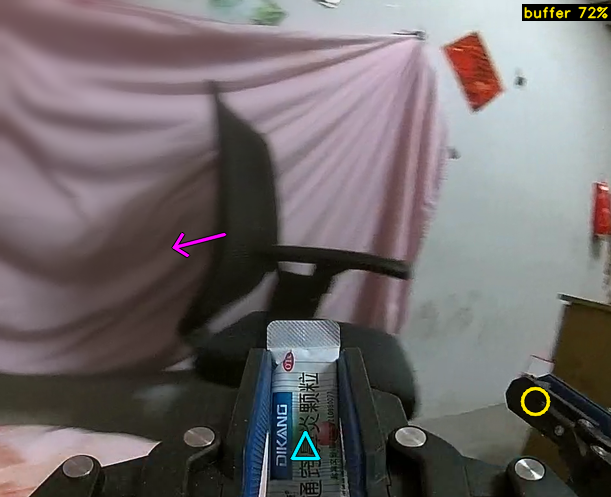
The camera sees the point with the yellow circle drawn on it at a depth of 152 mm.
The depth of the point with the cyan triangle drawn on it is 97 mm.
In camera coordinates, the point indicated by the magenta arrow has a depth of 987 mm.
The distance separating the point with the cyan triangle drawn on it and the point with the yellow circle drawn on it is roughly 121 mm.
